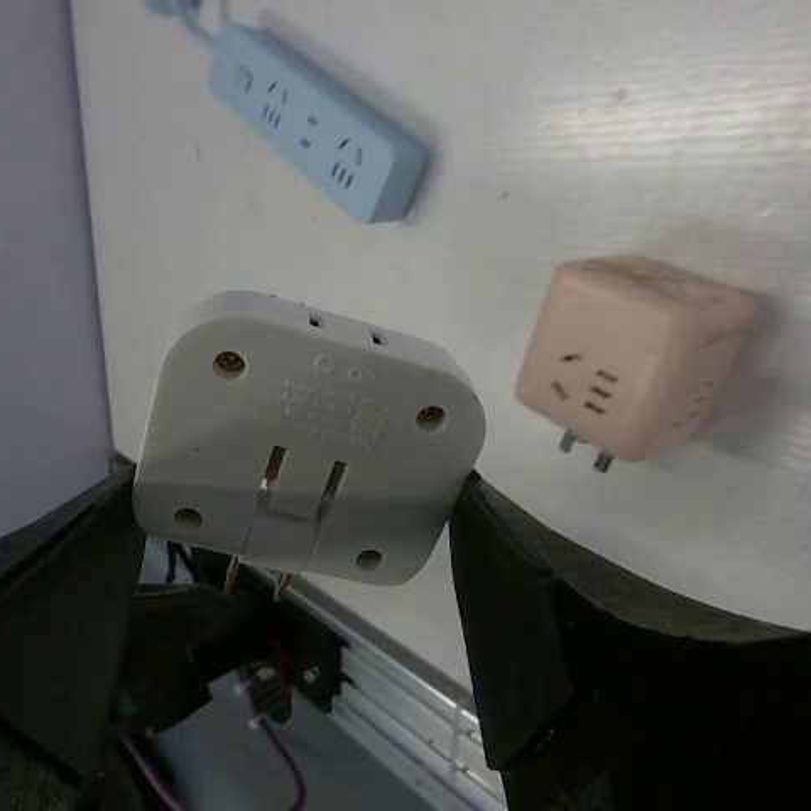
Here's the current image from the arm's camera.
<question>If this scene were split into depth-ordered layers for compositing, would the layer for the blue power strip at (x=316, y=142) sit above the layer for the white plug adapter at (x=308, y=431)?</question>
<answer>no</answer>
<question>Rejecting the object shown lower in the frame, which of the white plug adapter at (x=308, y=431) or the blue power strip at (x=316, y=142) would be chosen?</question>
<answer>the blue power strip</answer>
